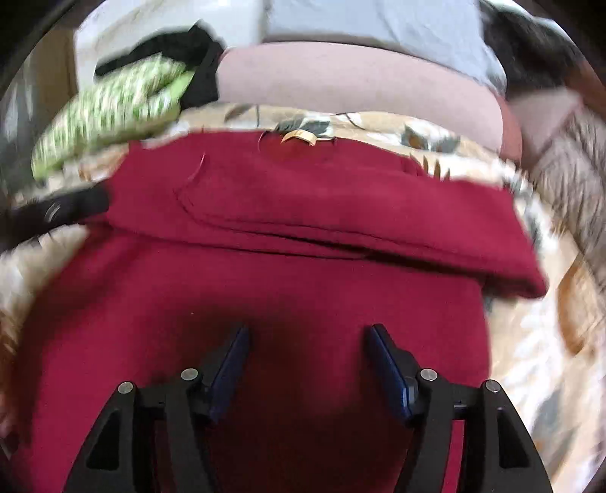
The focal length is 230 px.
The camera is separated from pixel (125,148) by 0.315 m.
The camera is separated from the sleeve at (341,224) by 0.142 m.
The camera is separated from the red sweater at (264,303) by 0.126 m.
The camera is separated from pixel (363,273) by 0.138 m.
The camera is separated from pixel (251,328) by 0.117 m.
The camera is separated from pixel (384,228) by 0.136 m.
